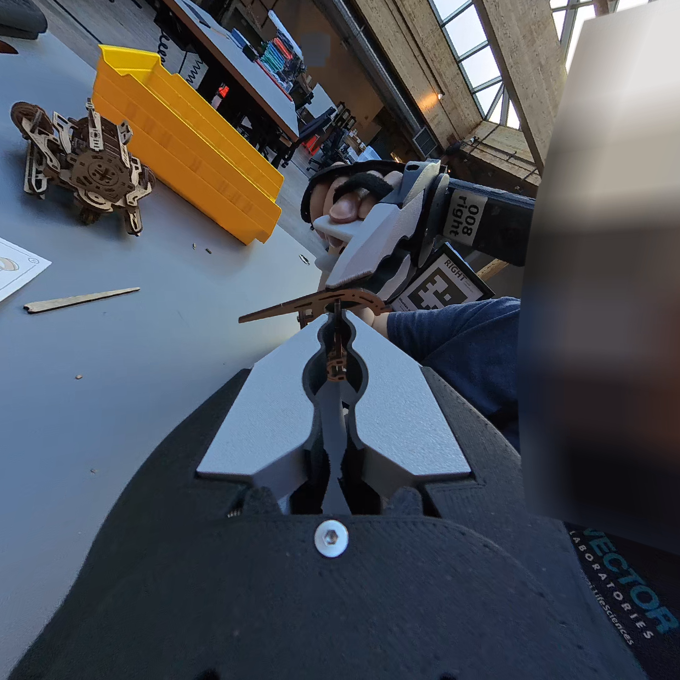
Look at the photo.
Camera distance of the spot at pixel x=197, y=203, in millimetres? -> about 486 mm
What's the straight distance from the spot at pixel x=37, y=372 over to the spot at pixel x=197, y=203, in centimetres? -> about 38.1 cm
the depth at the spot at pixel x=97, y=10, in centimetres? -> about 278.3 cm
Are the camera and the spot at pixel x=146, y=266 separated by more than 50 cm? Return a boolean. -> false
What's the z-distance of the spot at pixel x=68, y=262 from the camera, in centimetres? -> about 26.9 cm
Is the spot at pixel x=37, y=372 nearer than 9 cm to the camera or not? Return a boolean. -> false
